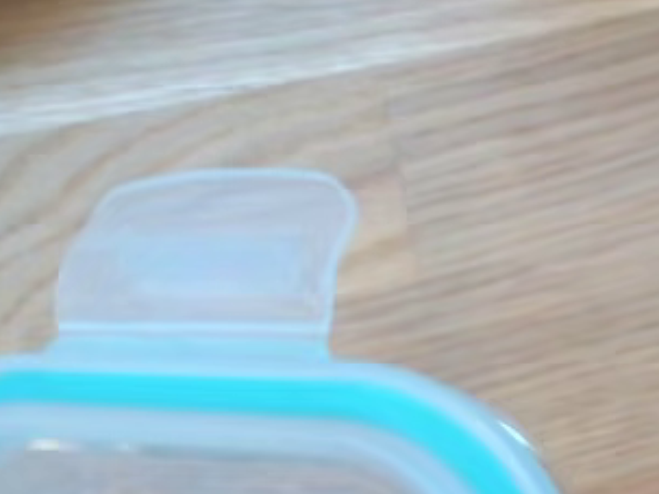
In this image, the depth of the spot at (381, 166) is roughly 295 millimetres.
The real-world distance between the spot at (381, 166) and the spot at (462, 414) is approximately 63 millimetres.
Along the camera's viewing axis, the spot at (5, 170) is 297 millimetres out.
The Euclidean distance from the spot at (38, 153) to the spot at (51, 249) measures 22 millimetres.
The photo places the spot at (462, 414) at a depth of 264 millimetres.
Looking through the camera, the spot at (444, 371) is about 283 millimetres away.
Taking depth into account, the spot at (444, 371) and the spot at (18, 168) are 106 millimetres apart.
